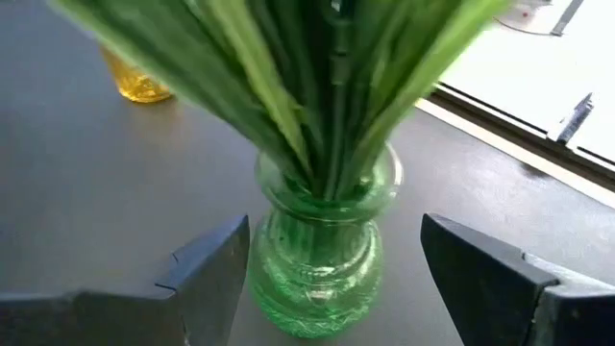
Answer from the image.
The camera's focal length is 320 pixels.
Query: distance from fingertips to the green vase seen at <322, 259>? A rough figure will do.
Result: 3 cm
